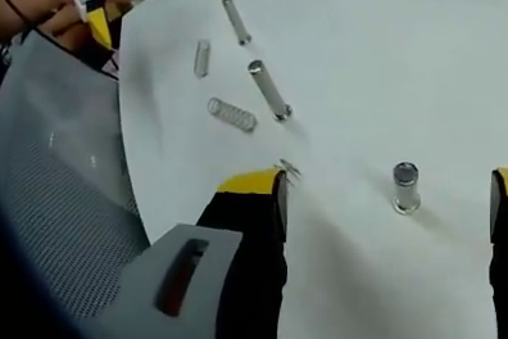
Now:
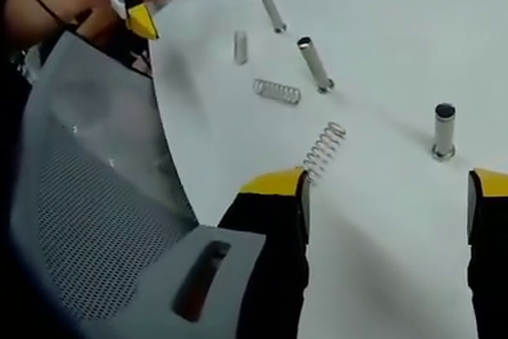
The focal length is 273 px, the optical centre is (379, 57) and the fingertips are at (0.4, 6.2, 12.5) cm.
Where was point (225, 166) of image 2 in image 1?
[180, 187]
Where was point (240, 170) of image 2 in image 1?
[191, 196]
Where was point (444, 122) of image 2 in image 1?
[404, 186]
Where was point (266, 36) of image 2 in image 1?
[229, 48]
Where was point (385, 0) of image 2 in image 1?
[361, 14]
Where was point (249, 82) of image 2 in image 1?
[205, 100]
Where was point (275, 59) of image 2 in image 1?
[235, 75]
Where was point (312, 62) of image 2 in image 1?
[266, 88]
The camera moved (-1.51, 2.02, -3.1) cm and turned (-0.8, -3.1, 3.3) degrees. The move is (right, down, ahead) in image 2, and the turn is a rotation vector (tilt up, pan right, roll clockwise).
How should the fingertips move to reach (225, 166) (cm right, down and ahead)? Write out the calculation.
Same point in image 1: (180, 187)
Lens distortion: too large to triangulate
Depth by eye ≈ 19.9 cm
Right of the camera ≈ -13.7 cm
Down from the camera ≈ 9.7 cm
From the fingertips = (right, down, depth) - fingertips = (-13.7, 9.7, 19.9) - (0.4, 6.2, 12.5) = (-14.1, 3.5, 7.4) cm
If I closed now, would that point be between the fingertips? no
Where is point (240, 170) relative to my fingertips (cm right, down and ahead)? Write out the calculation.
Same point in image 1: (191, 196)
Lens distortion: too large to triangulate
Depth by eye ≈ 19.6 cm
Right of the camera ≈ -11.9 cm
Down from the camera ≈ 9.6 cm
From the fingertips = (right, down, depth) - fingertips = (-11.9, 9.6, 19.6) - (0.4, 6.2, 12.5) = (-12.3, 3.4, 7.1) cm
If I closed now, would that point be between the fingertips? no
